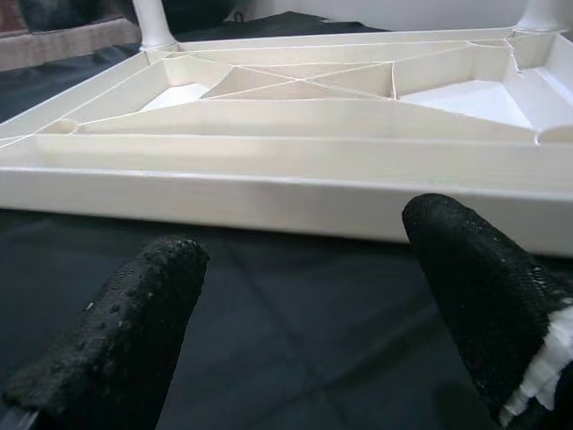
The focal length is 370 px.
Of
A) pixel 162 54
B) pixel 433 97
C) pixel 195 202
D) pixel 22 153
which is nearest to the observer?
pixel 195 202

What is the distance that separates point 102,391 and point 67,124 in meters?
0.271

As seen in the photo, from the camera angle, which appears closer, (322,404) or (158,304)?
(158,304)

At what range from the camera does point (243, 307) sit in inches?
6.59

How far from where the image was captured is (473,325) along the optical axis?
2.82 inches

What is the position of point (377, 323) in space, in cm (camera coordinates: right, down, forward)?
(3.9, 4.7, 15.5)

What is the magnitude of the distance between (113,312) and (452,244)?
0.069 metres

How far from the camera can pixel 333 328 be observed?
0.156m

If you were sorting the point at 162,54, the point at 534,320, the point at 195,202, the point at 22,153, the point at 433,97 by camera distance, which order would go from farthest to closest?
the point at 162,54 > the point at 433,97 > the point at 22,153 > the point at 195,202 > the point at 534,320

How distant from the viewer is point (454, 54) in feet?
1.037

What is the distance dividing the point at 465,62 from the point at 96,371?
0.362m

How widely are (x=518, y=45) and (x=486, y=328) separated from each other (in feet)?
1.202

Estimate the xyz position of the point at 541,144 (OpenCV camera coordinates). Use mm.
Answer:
(110, -30, 155)

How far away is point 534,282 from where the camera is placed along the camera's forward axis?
6.0cm

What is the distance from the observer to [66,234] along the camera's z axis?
0.223m

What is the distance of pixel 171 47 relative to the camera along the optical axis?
0.429 meters

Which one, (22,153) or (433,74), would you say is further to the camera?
(433,74)

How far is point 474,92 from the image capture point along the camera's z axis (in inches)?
12.10

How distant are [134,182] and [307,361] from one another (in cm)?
12.3

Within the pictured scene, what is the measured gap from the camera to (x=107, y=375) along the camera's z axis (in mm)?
57

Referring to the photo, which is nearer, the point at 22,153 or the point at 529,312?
the point at 529,312

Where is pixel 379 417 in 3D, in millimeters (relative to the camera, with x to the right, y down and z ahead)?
(32, 71, 125)

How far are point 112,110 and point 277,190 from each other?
0.802 feet
